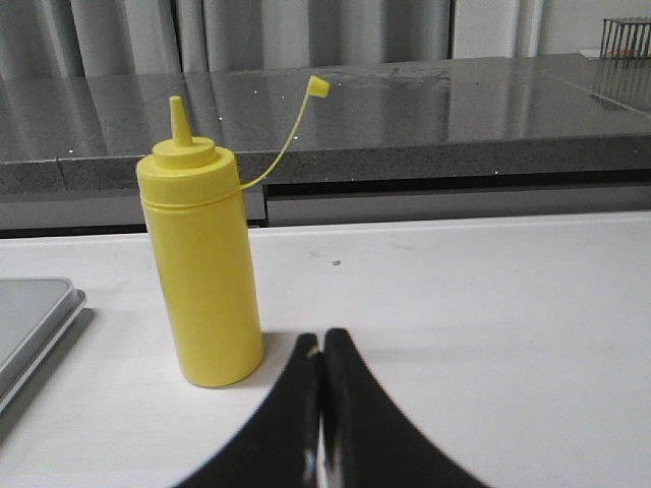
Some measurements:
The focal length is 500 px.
From the wrist camera, does the bottle located at [204, 276] show up left or right of the gripper?
[a] right
[b] left
[b] left
From the fingertips, how would one move along the gripper's axes to arrive at the thin tether located at [317, 88]?
[a] left by 0.007 m, up by 0.047 m, forward by 0.203 m
[b] left by 0.007 m, down by 0.047 m, forward by 0.203 m
[a] left by 0.007 m, up by 0.047 m, forward by 0.203 m
How far forward along the gripper's axis does the bottle located at [204, 276] sit relative to the gripper's fingertips?
[a] 0.192 m
[b] 0.125 m
[a] 0.192 m
